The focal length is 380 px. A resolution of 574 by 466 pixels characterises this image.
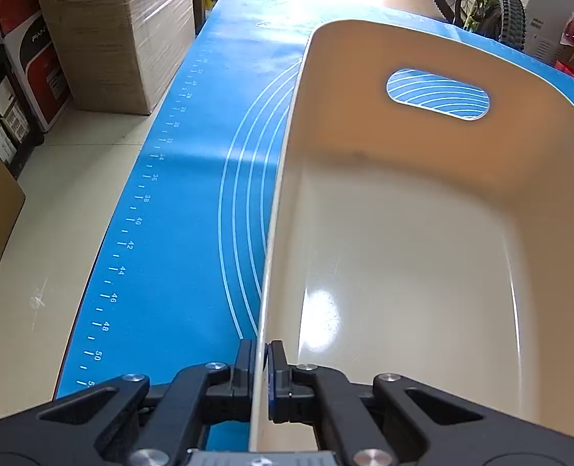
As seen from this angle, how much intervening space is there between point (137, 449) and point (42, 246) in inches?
32.12

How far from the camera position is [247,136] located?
30.0cm

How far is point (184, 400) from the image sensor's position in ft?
0.25

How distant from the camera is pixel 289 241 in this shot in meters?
0.24

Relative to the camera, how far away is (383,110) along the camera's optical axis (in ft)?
0.83

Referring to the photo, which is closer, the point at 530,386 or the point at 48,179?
the point at 530,386

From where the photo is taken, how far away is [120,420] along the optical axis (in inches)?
2.62

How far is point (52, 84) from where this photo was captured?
81.8 centimetres

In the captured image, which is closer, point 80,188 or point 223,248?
point 223,248

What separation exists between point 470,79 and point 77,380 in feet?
1.05

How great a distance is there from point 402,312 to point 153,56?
0.87 meters

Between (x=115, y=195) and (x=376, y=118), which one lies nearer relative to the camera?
(x=376, y=118)

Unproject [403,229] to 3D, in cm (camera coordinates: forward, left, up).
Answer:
(25.9, -8.2, 0.3)

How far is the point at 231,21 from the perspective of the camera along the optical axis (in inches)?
15.79

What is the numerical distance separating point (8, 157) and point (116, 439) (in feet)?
3.14

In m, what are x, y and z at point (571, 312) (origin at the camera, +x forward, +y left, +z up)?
(0.192, -0.184, -0.047)

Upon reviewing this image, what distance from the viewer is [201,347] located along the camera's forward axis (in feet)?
0.69
